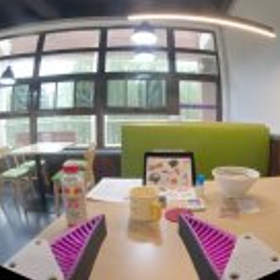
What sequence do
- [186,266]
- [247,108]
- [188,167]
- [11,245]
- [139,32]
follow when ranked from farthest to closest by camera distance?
[247,108] → [139,32] → [11,245] → [188,167] → [186,266]

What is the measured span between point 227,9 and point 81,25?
2.63 meters

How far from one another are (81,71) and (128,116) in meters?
1.21

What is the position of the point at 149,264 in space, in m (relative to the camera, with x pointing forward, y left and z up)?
(0.281, -0.016, -0.236)

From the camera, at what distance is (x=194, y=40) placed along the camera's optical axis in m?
2.98

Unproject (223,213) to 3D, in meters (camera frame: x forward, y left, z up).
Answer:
(0.476, -0.255, -0.222)

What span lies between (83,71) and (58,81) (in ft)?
1.60

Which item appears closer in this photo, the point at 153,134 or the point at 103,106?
the point at 153,134

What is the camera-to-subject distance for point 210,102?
310.5cm

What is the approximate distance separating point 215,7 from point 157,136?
2.69 metres

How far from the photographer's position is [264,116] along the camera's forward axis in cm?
171.7

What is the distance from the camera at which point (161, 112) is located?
3.10 metres

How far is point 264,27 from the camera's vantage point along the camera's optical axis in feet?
2.74

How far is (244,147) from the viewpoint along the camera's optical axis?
4.145 ft

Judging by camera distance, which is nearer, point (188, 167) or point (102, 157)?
point (188, 167)

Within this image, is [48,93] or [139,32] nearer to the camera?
[139,32]

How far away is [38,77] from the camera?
2.79m

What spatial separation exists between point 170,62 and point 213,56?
2.964 ft

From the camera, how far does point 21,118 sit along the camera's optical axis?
2.83 meters

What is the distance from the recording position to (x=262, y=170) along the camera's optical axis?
4.096ft

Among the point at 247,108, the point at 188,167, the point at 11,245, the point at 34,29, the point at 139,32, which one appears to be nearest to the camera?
the point at 188,167

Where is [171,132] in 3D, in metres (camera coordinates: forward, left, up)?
(1.338, -0.239, 0.055)

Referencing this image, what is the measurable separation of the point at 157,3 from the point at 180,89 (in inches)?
65.08
